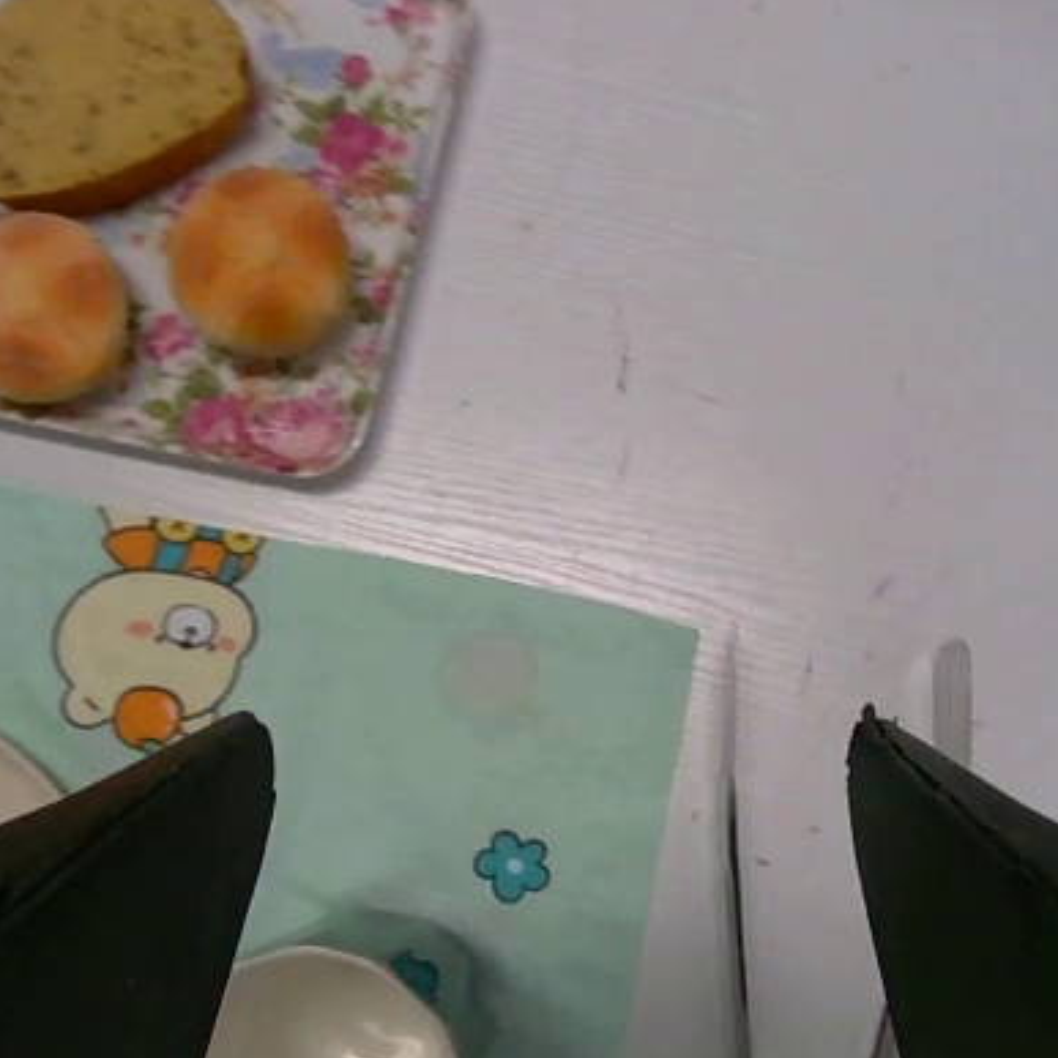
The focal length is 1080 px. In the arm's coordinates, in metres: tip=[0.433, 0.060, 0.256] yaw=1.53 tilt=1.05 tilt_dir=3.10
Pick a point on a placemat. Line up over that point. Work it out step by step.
Placemat: pixel (479, 731)
Spot straight below the gripper: (585, 777)
Error right in the image ≈ -0.039 m
Error up in the image ≈ 0.016 m
Image right, in the arm's axes = (cos(yaw), sin(yaw)) = (cos(1.53), sin(1.53)) = (0.041, 0.999)
Image up, in the arm's axes = (-sin(yaw), cos(yaw)) = (-0.999, 0.041)
Move = error right * image right + error up * image up = -0.039 * (0.041, 0.999) + 0.016 * (-0.999, 0.041) = (-0.018, -0.038) m
Target = tip + move = (0.433, 0.060) + (-0.018, -0.038) = (0.415, 0.022) m
Distance to move = sqrt((-0.018)^2 + (-0.038)^2) = 0.042 m
Lined up to begin with (within 0.02 m)? 0.042 >= 0.02, so no
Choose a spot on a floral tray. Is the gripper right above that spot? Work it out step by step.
Floral tray: pixel (359, 34)
Spot straight below the gripper: (585, 777)
Error right in the image ≈ -0.092 m
Error up in the image ≈ 0.288 m
Image right, in the arm's axes = (cos(yaw), sin(yaw)) = (cos(1.53), sin(1.53)) = (0.041, 0.999)
Image up, in the arm's axes = (-sin(yaw), cos(yaw)) = (-0.999, 0.041)
Move = error right * image right + error up * image up = -0.092 * (0.041, 0.999) + 0.288 * (-0.999, 0.041) = (-0.291, -0.080) m
Target = tip + move = (0.433, 0.060) + (-0.291, -0.080) = (0.142, -0.020) m
Distance to move = sqrt((-0.291)^2 + (-0.080)^2) = 0.302 m
Lined up (within 0.02 m)? 0.302 >= 0.02, so no
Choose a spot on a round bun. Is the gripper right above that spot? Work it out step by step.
Round bun: pixel (255, 250)
Spot straight below the gripper: (585, 777)
Error right in the image ≈ -0.115 m
Error up in the image ≈ 0.178 m
Image right, in the arm's axes = (cos(yaw), sin(yaw)) = (cos(1.53), sin(1.53)) = (0.041, 0.999)
Image up, in the arm's axes = (-sin(yaw), cos(yaw)) = (-0.999, 0.041)
Move = error right * image right + error up * image up = -0.115 * (0.041, 0.999) + 0.178 * (-0.999, 0.041) = (-0.183, -0.108) m
Target = tip + move = (0.433, 0.060) + (-0.183, -0.108) = (0.250, -0.048) m
Distance to move = sqrt((-0.183)^2 + (-0.108)^2) = 0.212 m
Lined up (within 0.02 m)? 0.212 >= 0.02, so no
